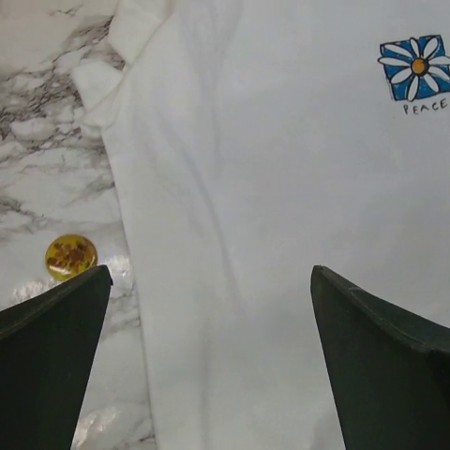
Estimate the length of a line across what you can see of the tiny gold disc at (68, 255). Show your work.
Real size ~ 4.4 cm
Edges: (47, 267), (93, 243)
Size in the image = sqrt((93 - 47)**2 + (267 - 243)**2) = 52 px
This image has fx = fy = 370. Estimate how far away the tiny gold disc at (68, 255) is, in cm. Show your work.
Distance from the camera = focal length * real size / size in the image = 370 * 4.4 / 52 = 31.3 cm
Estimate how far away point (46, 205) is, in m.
0.34
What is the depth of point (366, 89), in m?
0.39
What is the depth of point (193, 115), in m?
0.36
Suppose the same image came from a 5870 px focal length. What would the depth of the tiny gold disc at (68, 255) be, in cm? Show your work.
Distance from the camera = focal length * real size / size in the image = 5870 * 4.4 / 52 = 496.7 cm
